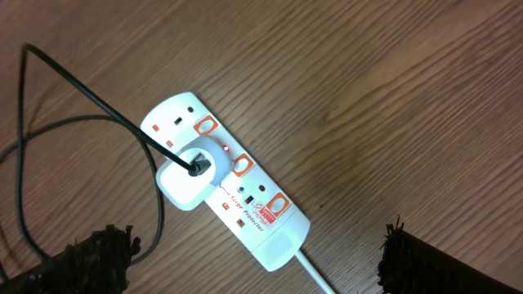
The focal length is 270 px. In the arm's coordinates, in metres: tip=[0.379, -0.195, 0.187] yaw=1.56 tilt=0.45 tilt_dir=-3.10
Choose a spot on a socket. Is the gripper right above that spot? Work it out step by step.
Socket: at (244, 203)
Where the gripper would land: (264, 183)
Gap right in the image ≈ -0.020 m
Gap up in the image ≈ -0.020 m
Image right, in the arm's axes = (cos(yaw), sin(yaw)) = (cos(1.56), sin(1.56)) = (0.011, 1.000)
Image up, in the arm's axes = (-sin(yaw), cos(yaw)) = (-1.000, 0.011)
Move = gap right · image right + gap up · image up = -0.020 · (0.011, 1.000) + (-0.020) · (-1.000, 0.011) = (0.020, -0.020) m
Target = tip + move = (0.379, -0.195) + (0.020, -0.020) = (0.399, -0.215) m
Length of the move = √(0.020² + (-0.020)²) = 0.028 m
Lined up (within 0.02 m)? 0.028 ≥ 0.02, so no
